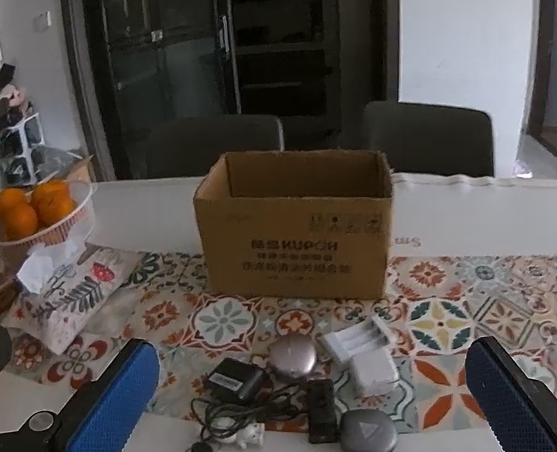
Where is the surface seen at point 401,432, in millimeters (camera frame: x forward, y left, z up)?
(311, -117, -203)

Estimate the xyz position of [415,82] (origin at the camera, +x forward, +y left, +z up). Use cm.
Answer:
(141.4, -56.6, 60.8)

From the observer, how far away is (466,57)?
1.31m

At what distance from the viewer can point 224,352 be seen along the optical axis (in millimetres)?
426

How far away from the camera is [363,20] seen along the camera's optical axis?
1509 millimetres

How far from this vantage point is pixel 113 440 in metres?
0.08

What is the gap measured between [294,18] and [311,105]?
1.724 ft

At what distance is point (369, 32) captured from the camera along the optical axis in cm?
153.3

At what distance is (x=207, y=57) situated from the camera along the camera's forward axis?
5.251ft

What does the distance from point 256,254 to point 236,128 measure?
19.47 inches

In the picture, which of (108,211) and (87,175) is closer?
(108,211)

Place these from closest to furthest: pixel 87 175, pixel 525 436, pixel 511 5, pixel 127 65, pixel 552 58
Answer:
1. pixel 525 436
2. pixel 511 5
3. pixel 127 65
4. pixel 87 175
5. pixel 552 58

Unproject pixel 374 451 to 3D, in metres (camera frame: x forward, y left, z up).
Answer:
(0.279, -0.081, -0.200)

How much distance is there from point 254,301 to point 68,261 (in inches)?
11.09

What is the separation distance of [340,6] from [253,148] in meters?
1.09

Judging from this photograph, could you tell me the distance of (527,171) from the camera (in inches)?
72.56

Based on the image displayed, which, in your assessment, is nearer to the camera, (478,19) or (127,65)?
(478,19)

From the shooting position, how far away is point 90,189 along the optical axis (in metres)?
0.69

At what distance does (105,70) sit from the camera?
166.6cm

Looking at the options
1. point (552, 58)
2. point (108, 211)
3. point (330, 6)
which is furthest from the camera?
point (552, 58)

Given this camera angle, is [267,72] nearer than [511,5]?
No

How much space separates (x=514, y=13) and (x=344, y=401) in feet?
5.35

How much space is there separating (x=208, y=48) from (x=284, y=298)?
1457 mm
